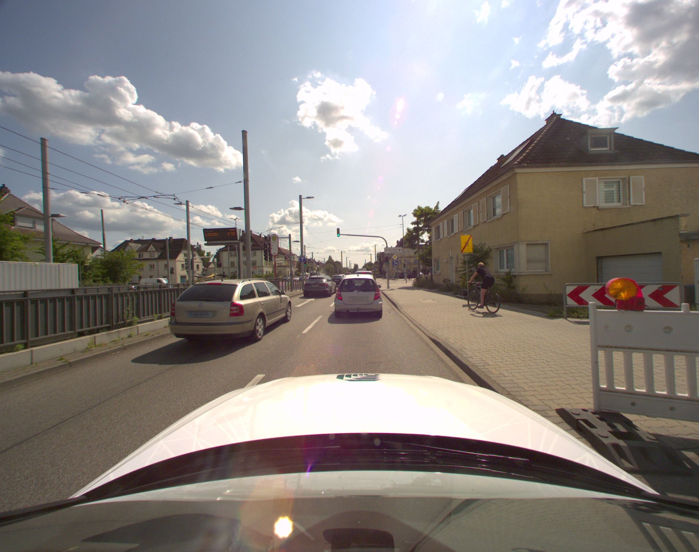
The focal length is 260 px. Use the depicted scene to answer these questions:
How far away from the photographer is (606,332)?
2484 millimetres

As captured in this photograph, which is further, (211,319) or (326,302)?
(326,302)

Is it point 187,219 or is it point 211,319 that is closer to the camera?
point 211,319

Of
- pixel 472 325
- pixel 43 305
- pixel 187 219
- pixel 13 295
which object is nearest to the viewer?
pixel 13 295

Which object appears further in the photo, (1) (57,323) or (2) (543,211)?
(2) (543,211)

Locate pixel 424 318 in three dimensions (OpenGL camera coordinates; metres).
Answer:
(2.31, -1.45, -8.65)

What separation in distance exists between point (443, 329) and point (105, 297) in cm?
795

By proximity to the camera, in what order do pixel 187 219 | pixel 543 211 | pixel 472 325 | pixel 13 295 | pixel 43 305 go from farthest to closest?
pixel 187 219
pixel 543 211
pixel 472 325
pixel 43 305
pixel 13 295

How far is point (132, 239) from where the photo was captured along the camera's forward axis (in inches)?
2907

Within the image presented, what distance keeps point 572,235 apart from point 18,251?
125 ft

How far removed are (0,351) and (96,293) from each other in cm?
161

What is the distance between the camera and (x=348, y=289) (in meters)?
9.13

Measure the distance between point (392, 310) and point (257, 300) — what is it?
6.42 metres

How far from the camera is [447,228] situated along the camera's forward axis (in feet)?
68.1

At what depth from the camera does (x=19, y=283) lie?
4308mm

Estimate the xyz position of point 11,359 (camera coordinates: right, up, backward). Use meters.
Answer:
(-5.31, -1.31, -4.05)

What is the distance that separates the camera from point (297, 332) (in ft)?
22.8

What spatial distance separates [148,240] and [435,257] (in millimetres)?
83926

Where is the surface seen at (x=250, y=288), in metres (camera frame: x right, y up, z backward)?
(-2.51, -0.34, -6.30)

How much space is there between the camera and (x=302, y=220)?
24.4 metres

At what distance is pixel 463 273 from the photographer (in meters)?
15.2

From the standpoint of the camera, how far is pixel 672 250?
346 inches

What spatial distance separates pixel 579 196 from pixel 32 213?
46.2 metres
